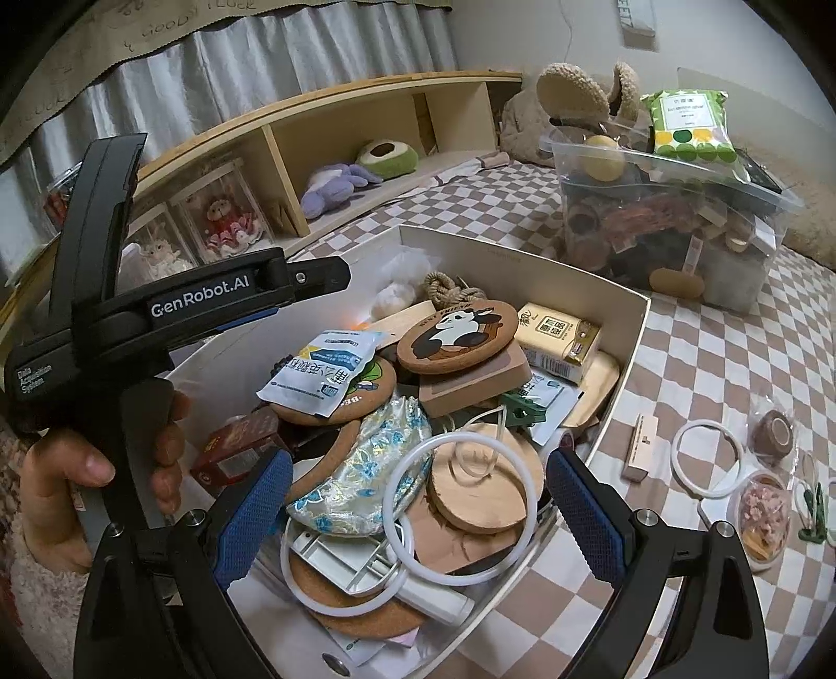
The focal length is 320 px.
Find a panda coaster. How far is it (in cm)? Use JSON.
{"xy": [463, 336], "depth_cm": 22.8}
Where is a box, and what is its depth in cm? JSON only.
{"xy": [222, 375], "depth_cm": 23.7}
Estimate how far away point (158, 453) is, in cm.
9.9
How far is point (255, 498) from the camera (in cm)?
8.1
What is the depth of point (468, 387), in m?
0.198
